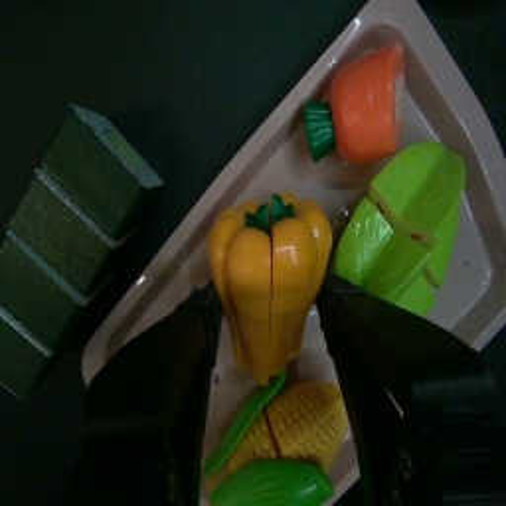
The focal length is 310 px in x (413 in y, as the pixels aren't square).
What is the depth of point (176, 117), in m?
0.14
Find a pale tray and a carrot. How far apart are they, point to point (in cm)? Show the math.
Pale tray: pixel (423, 50), depth: about 13.8 cm
Carrot: pixel (364, 105), depth: about 11.9 cm
Difference across the image: about 4.2 cm
Depth difference = 13.8 - 11.9 = 1.9 cm
Total distance = sqrt(difference across the image^2 + depth difference^2) = sqrt(4.2^2 + 1.9^2) = 4.6 cm
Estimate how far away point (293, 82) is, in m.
0.15
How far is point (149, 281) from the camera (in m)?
0.14
